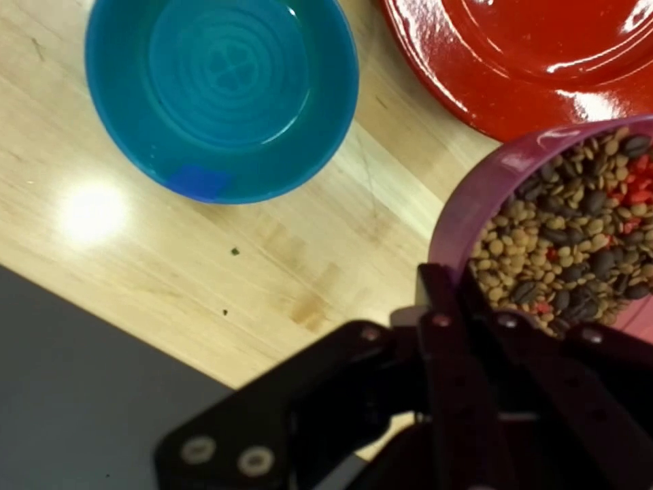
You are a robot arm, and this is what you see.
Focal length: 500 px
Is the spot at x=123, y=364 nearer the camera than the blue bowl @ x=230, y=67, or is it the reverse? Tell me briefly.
That's the blue bowl @ x=230, y=67.
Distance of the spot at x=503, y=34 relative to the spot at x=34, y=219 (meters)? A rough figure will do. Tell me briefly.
They're about 0.29 m apart.
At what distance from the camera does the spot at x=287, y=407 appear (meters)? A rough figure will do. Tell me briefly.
About 0.09 m from the camera.
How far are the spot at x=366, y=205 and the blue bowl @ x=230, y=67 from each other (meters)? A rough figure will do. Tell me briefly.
Roughly 0.12 m.
